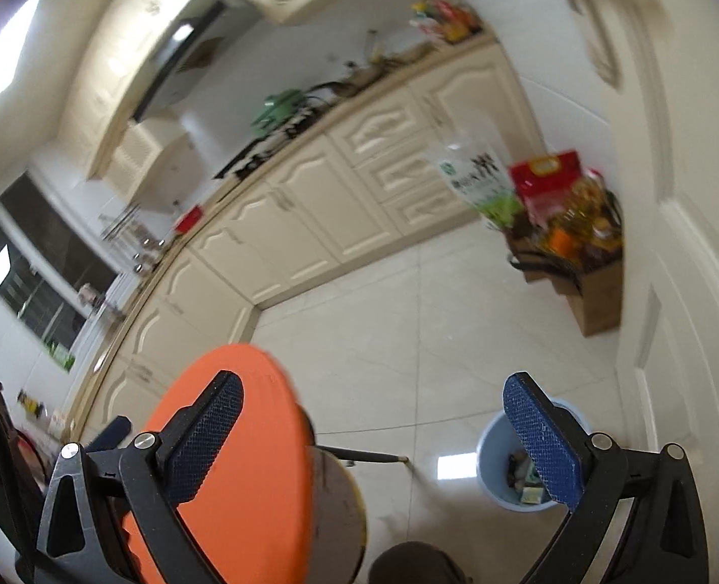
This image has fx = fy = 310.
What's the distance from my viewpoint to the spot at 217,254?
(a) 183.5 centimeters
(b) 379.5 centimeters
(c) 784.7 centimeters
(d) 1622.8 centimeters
(a)
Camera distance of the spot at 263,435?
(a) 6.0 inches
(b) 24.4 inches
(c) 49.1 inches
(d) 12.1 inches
(d)
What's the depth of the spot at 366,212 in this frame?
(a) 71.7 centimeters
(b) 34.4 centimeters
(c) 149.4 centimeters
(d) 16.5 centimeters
(c)
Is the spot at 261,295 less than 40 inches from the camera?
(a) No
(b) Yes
(a)
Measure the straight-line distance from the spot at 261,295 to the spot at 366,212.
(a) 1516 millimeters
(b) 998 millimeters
(b)
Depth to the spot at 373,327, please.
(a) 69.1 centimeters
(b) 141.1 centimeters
(b)
